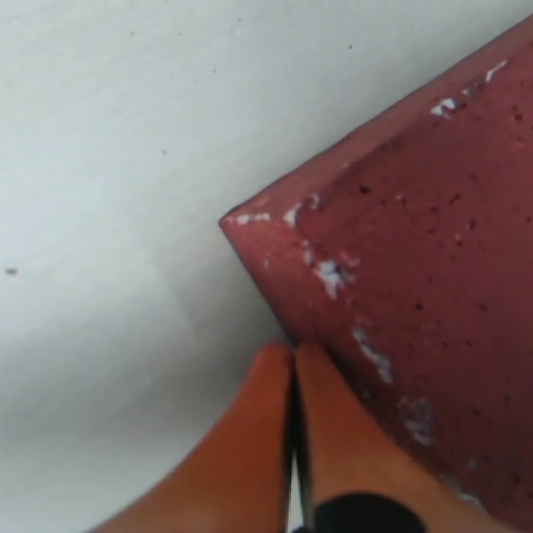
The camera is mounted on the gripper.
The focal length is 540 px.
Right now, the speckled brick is 4.6 cm from the gripper tips.
